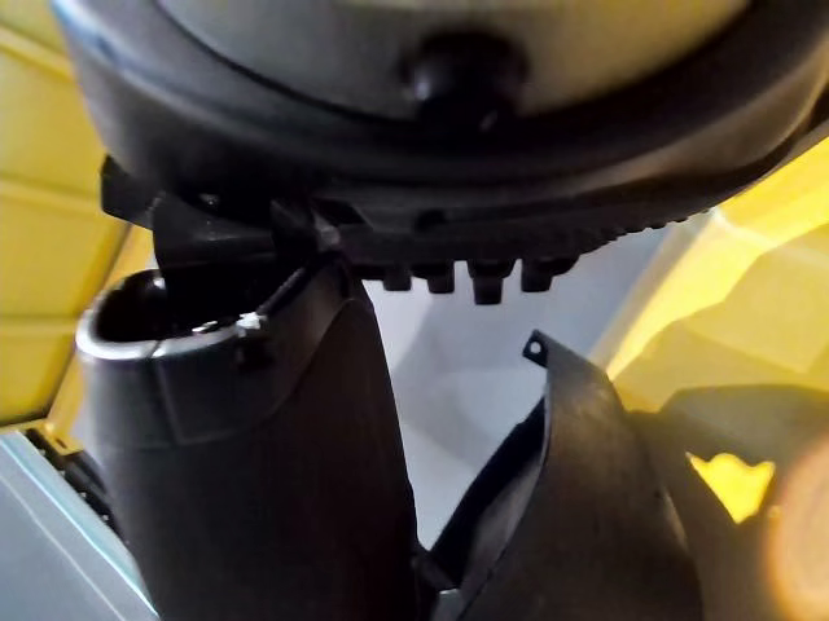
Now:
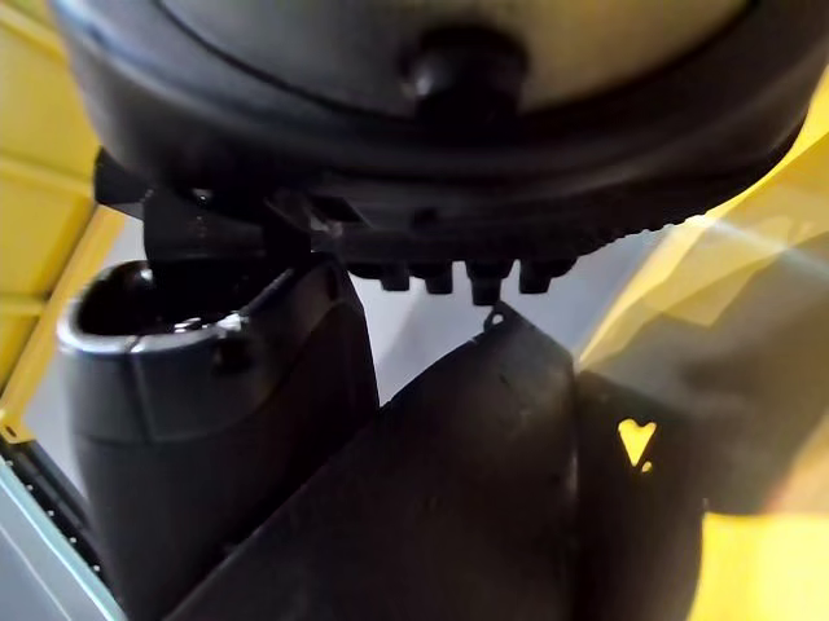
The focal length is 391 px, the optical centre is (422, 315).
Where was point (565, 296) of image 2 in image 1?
[604, 327]
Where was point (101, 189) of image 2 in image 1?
on the gripper
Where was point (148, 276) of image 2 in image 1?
on the gripper
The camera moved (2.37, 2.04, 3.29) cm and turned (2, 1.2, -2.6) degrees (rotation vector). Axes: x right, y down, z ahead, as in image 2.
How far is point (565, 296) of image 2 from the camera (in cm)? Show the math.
In image 1: (604, 327)
Lens distortion: small
Corrected for the turn = (604, 327) rotated by (-2, -1.2, 2.6) degrees = (593, 349)
Parallax in y = 349 - 296 = 53 px
Pixels from centre = 349 - 315 = 34 px
Depth = (focal length × move down - pixels from centre × move ahead) / parallax = (391 × 2.04 - 34 × 3.29) / 53 = (797.64 - 111.86) / 53 = 685.78 / 53 = 12.9 cm
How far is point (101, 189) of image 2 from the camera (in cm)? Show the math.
In image 1: it moves with the camera, so can't triangulate
Depth by eye ≈ 6.4 cm
